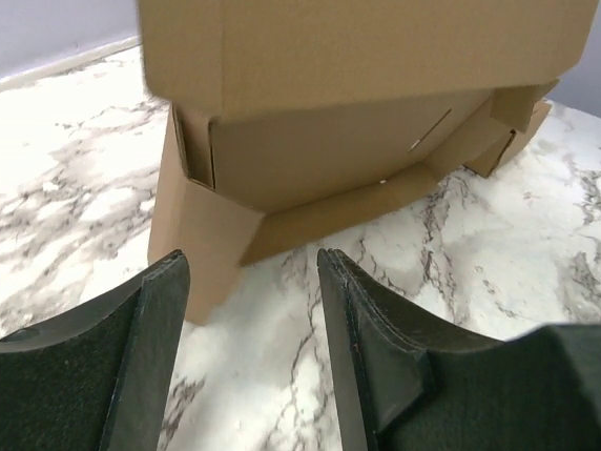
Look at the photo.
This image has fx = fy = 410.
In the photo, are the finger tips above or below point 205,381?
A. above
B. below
A. above
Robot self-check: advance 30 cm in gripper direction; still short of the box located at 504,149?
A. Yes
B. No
B. No
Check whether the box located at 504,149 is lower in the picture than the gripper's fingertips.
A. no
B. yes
A. no
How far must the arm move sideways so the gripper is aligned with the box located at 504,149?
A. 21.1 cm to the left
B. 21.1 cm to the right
B. 21.1 cm to the right
